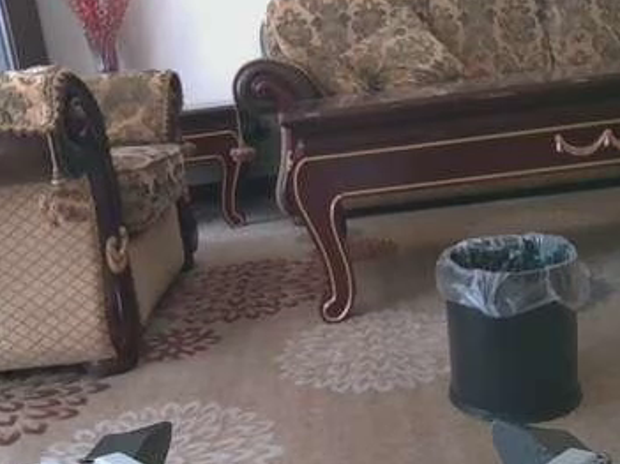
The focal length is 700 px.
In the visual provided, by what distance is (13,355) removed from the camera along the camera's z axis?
1497 mm

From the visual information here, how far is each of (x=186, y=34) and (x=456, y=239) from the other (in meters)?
1.991

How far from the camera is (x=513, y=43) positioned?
3.269 m

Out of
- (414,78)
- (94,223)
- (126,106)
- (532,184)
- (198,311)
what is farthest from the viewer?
(414,78)

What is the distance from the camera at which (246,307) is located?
1909 millimetres

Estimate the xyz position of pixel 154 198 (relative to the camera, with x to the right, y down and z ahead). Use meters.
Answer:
(-0.389, -0.082, 1.750)

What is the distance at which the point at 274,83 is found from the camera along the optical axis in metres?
2.737

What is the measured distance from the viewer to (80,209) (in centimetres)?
130.5

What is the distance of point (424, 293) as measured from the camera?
6.049ft

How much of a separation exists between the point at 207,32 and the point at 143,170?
2.073m

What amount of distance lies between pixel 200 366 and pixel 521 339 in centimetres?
74.7

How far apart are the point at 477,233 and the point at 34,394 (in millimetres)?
1483

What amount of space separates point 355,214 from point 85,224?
1416mm

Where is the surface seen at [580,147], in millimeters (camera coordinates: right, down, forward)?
(621, -193, 1626)

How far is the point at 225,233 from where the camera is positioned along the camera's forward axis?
2859 mm

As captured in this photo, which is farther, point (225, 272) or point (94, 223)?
point (225, 272)

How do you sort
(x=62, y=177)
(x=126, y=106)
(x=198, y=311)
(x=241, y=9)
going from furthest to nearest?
(x=241, y=9)
(x=126, y=106)
(x=198, y=311)
(x=62, y=177)

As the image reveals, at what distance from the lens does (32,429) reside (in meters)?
1.336

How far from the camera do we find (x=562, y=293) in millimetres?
1096

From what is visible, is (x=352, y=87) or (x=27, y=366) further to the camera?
(x=352, y=87)

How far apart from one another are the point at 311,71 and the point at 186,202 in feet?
2.825

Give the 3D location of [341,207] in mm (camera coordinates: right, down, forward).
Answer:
(73, -55, 1627)

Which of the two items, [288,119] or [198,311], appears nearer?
[288,119]
